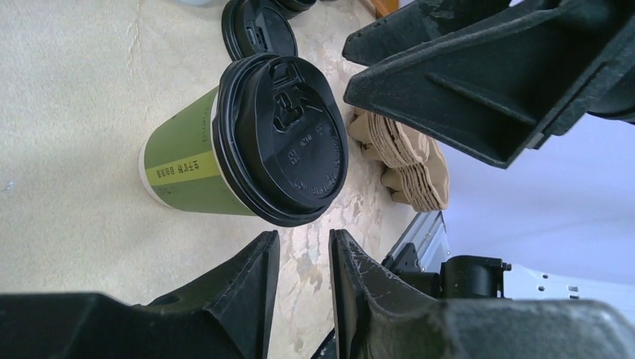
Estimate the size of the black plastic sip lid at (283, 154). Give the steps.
True size ≈ 8.5 cm
Endpoints: (259, 54), (301, 224)
Apparent size = sqrt((301 - 259)^2 + (224 - 54)^2) = 175 px
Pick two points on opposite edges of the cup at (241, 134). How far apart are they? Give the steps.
True size ≈ 10.8 cm
Endpoints: (166, 122), (348, 151)
Apparent size = sqrt((348 - 166)^2 + (151 - 122)^2) = 184 px
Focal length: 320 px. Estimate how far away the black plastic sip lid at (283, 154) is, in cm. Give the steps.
Distance from the camera = focal length * true size / apparent size = 320 * 8.5 / 175 = 15.5 cm
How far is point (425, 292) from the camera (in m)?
0.42
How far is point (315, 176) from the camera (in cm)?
16.9
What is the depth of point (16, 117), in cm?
16.5
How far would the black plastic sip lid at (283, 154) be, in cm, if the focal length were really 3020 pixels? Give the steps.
Distance from the camera = focal length * true size / apparent size = 3020 * 8.5 / 175 = 146.7 cm
